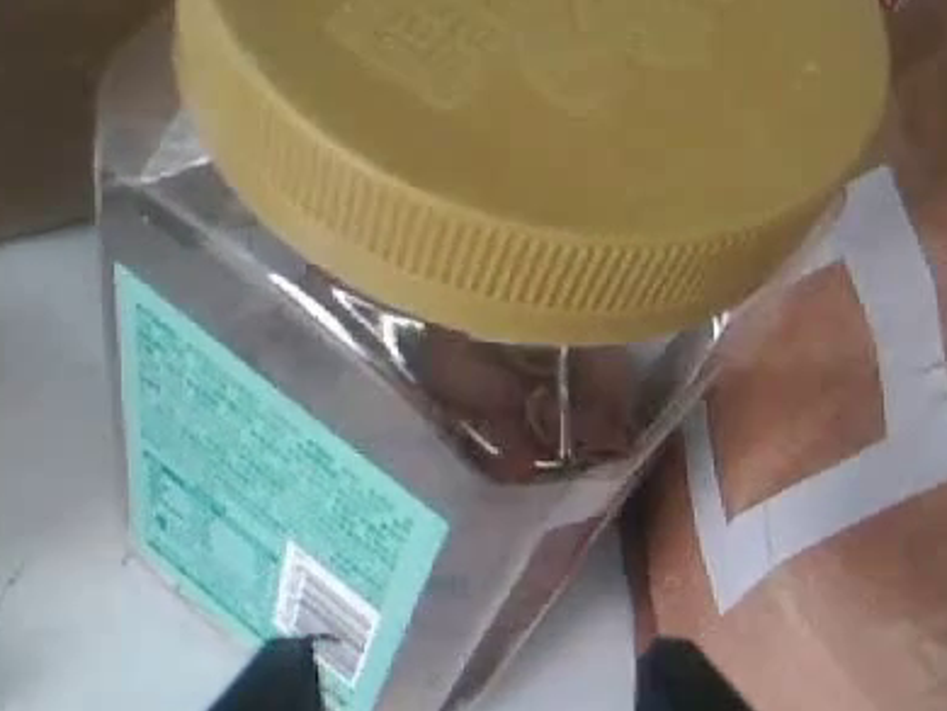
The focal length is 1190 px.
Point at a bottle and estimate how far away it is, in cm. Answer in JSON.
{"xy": [457, 161], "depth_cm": 13.7}
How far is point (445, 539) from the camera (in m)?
0.17
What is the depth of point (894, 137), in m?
0.23
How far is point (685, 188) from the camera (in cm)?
14.2
